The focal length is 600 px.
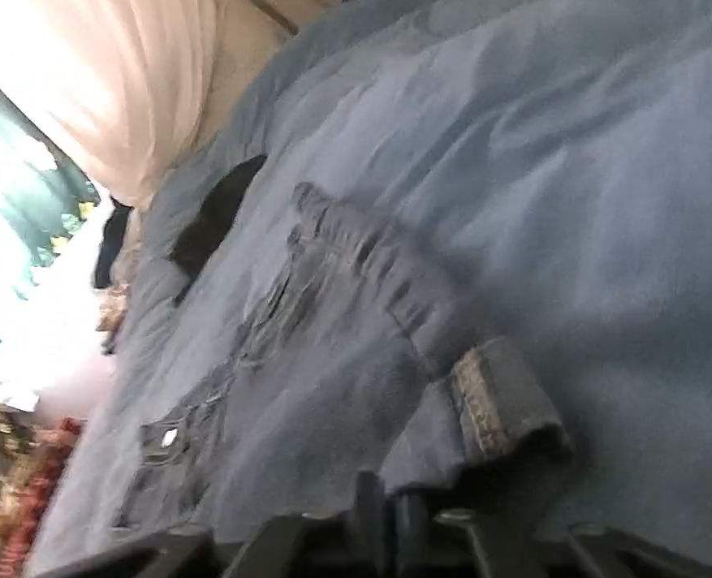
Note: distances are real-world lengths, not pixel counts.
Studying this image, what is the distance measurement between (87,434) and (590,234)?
2.976ft

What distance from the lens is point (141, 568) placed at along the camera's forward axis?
0.243 ft

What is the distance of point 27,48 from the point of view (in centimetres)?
175.3

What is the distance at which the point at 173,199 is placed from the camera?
5.449 feet

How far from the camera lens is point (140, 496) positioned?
1.479ft

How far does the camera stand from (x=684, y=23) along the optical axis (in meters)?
0.270

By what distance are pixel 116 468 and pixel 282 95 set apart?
108.7 cm

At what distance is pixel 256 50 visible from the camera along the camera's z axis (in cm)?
179.1

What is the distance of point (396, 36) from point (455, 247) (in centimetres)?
99.0

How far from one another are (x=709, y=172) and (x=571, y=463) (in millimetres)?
84

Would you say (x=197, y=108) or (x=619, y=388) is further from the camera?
(x=197, y=108)

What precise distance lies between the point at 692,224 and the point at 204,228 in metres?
1.207

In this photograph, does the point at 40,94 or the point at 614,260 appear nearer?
the point at 614,260

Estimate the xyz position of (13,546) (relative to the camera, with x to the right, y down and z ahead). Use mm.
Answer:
(-946, 673, 1329)

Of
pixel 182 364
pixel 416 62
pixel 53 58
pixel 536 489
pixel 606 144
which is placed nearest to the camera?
pixel 536 489

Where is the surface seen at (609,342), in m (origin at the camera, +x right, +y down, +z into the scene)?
(0.059, 0.012, 0.132)

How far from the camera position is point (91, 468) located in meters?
0.730

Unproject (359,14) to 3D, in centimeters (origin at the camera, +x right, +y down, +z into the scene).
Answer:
(0.2, -71.4, 144.1)

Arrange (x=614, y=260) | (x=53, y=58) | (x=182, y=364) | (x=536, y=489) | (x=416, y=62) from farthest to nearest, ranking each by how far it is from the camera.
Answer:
(x=53, y=58) > (x=182, y=364) > (x=416, y=62) > (x=614, y=260) > (x=536, y=489)

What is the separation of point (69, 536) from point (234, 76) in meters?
1.580

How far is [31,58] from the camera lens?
1.774 metres

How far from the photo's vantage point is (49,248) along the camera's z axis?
7.045 ft

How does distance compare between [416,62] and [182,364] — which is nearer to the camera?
[416,62]
